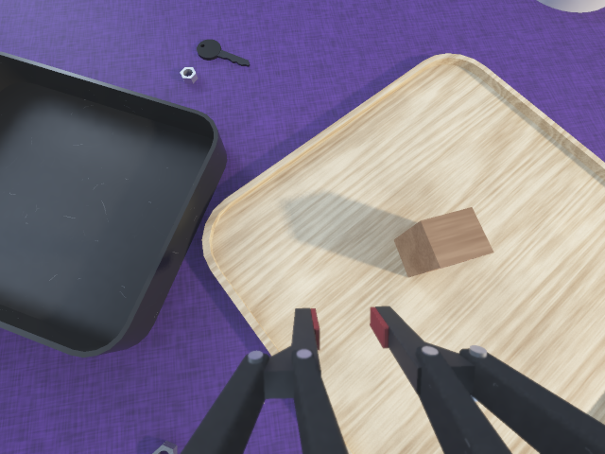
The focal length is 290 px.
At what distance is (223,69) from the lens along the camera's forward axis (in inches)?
10.68

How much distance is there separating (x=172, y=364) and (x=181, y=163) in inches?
6.12

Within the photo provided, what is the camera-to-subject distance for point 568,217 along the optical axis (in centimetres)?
23.9

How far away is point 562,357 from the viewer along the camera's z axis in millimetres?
207

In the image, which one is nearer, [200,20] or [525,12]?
[200,20]

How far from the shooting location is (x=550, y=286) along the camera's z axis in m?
0.222

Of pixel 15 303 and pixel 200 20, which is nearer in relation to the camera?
pixel 15 303

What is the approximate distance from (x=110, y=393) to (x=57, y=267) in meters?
0.100

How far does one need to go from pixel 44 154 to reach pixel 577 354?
43.7cm

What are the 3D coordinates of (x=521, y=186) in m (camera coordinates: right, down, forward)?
(0.181, -0.033, 0.245)

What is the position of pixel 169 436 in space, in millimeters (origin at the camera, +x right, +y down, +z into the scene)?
(-87, 136, 183)

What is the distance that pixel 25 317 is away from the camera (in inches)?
7.49

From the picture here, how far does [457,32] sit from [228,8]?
236 millimetres

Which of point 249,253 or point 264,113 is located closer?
point 249,253

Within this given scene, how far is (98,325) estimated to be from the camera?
19.7 cm

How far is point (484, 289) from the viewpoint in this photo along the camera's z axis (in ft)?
0.716

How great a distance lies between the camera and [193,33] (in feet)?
0.927

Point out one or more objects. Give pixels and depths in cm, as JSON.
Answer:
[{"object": "block", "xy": [442, 242], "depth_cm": 17.7}, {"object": "key", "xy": [216, 51], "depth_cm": 27.3}, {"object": "tray", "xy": [530, 303], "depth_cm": 21.7}, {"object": "nut", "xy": [188, 72], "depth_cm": 26.5}]
